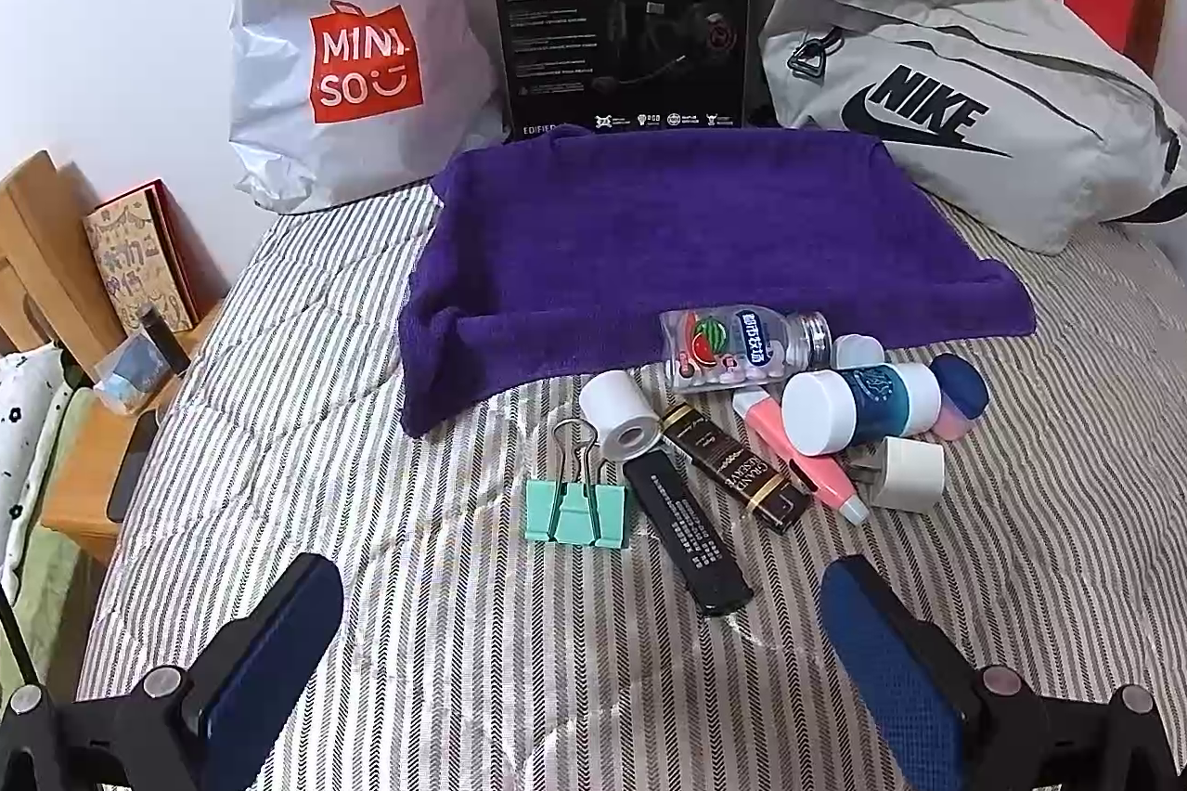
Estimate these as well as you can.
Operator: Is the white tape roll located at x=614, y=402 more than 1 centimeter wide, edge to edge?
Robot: Yep
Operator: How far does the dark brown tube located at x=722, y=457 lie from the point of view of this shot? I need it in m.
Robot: Approx. 0.243 meters
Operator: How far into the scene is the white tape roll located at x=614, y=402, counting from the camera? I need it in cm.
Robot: Approx. 24.8 centimeters
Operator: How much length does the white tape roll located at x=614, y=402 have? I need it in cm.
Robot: Approx. 4.0 centimeters
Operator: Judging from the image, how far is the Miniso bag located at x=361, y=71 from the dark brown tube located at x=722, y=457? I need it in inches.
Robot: Approx. 13.8 inches
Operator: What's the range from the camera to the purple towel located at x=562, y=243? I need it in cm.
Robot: Approx. 36.2 centimeters
